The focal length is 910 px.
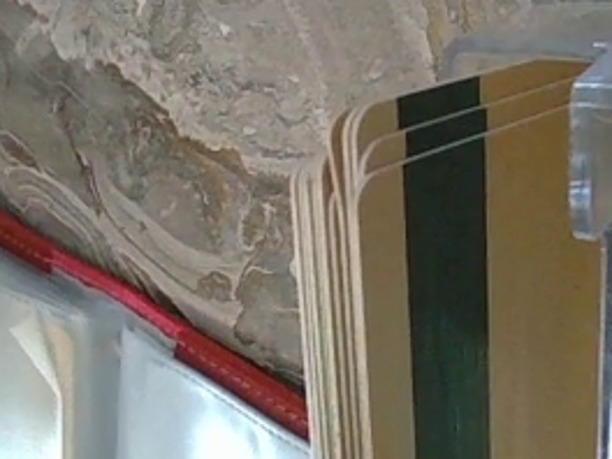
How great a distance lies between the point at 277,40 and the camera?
0.16m

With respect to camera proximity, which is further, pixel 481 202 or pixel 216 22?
pixel 216 22

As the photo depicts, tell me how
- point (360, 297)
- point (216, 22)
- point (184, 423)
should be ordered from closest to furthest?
point (360, 297), point (216, 22), point (184, 423)

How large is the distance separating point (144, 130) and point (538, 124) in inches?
4.09

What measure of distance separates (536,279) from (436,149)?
0.087ft

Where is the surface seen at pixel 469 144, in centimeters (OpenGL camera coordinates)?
(1.7, 0.9, -9.2)

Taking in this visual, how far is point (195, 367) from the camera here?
190mm

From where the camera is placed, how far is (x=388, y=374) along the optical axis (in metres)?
0.09

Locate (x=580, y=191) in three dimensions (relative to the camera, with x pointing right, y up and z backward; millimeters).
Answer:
(34, 5, -111)

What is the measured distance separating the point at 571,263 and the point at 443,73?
0.04 meters

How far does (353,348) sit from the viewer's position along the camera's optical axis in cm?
8.6

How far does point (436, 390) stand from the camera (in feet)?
0.31

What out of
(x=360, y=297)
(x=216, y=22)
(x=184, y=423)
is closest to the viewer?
(x=360, y=297)

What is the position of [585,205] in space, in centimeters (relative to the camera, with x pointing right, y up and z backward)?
(3.5, 0.3, -11.2)

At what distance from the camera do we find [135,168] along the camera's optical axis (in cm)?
19.1

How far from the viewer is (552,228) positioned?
0.11 meters

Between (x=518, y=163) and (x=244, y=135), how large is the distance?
78 mm

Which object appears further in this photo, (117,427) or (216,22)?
(117,427)

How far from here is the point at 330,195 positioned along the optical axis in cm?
8.3

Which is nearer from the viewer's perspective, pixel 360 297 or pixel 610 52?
pixel 360 297

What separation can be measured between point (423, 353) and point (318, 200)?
20 mm

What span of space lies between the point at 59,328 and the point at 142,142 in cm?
4.8

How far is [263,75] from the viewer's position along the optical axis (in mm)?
161
